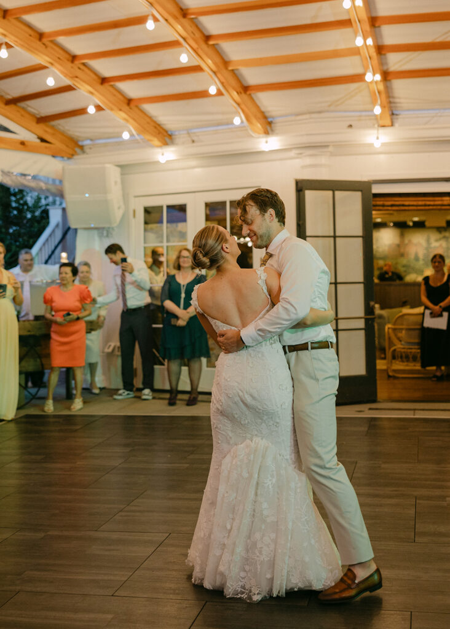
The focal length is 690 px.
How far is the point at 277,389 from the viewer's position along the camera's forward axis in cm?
270

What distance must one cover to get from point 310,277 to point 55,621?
1590 mm

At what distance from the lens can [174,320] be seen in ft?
23.4

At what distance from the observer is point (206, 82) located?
664cm

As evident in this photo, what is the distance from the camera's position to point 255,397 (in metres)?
2.71

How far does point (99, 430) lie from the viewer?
6.05 metres

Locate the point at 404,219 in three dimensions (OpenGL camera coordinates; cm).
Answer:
(376, 199, -1436)

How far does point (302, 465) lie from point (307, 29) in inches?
157

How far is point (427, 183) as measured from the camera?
743 centimetres

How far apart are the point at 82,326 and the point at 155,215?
1831mm

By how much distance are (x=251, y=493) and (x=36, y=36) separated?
4851 millimetres

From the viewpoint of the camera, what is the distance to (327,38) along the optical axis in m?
5.69

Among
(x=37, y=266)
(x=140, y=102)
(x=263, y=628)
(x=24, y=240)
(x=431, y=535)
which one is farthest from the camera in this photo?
(x=24, y=240)

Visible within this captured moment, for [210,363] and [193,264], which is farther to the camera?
[210,363]

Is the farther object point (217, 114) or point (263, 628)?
point (217, 114)

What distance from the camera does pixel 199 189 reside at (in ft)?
26.1

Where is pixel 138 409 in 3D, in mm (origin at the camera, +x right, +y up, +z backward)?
(-891, -980, -7078)

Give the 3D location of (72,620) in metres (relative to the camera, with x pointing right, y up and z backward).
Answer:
(-0.57, -1.13, -2.54)

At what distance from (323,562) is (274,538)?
23 cm

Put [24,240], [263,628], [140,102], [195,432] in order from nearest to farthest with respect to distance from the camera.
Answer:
[263,628], [195,432], [140,102], [24,240]

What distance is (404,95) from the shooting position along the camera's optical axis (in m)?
6.75

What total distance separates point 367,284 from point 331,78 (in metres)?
2.11

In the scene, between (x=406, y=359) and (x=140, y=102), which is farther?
(x=406, y=359)
